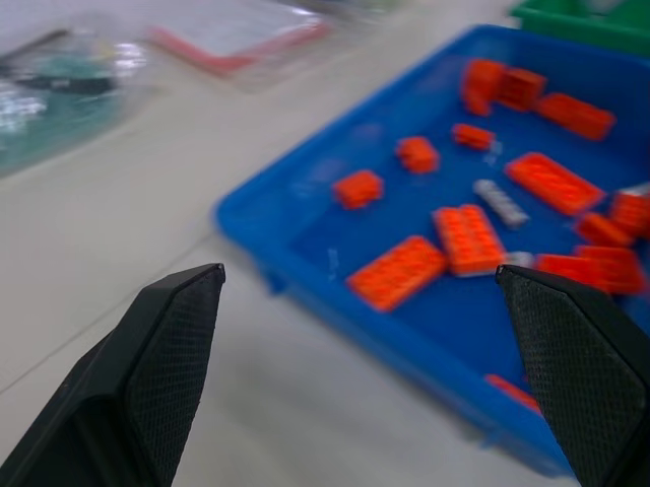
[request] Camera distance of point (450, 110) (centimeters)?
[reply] Roughly 38.4 centimeters
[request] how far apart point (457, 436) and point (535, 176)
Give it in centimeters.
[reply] Roughly 20.7 centimeters
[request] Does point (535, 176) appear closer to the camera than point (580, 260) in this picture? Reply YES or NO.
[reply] NO
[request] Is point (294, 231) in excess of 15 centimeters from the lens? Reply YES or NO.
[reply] YES
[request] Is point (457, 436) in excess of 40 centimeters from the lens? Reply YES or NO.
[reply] NO
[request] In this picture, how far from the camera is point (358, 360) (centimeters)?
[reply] Roughly 21.7 centimeters
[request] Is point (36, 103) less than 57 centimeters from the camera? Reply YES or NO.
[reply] YES
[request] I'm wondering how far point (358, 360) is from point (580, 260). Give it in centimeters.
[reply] Roughly 15.0 centimeters
